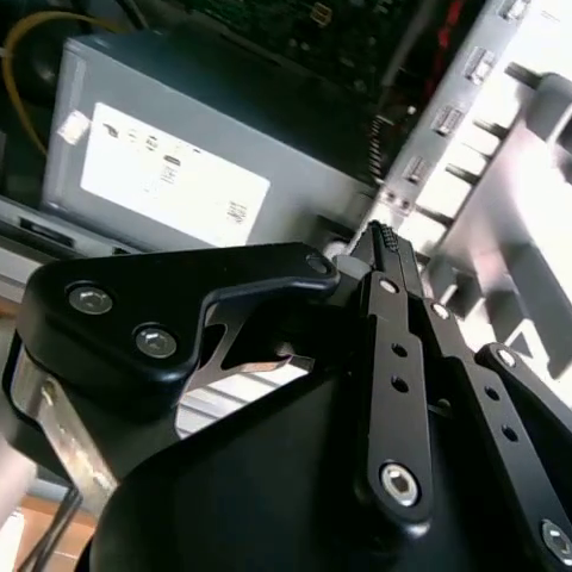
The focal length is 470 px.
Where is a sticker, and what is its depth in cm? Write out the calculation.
Position in the image: (140, 167)
Endpoints: (88, 144), (256, 216)
Apparent size = √((256 − 88)² + (216 − 144)²) = 183 px
True size ≈ 7.9 cm
Depth = focal length × true size ÷ apparent size = 470 × 7.9 ÷ 183 = 20.3 cm
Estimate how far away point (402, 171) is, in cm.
19.3
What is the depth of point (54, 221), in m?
0.218
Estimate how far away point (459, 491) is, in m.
0.078
